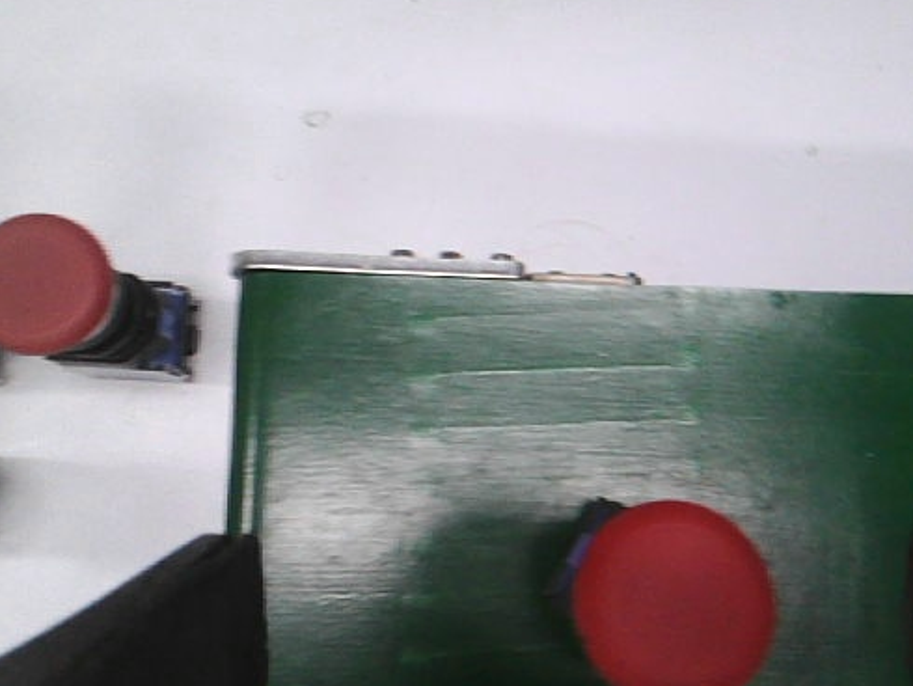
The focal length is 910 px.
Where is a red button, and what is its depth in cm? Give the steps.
Pixel: (675, 597)
Opposite edges: (585, 561), (767, 652)
Size in pixels = √((767 - 585)² + (652 - 561)²) = 203 px
Actual size ≈ 3.6 cm
Depth = focal length × actual size / size in pixels = 910 × 3.6 / 203 = 16.1 cm
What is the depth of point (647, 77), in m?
0.341
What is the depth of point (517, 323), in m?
0.250
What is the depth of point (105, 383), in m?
0.309
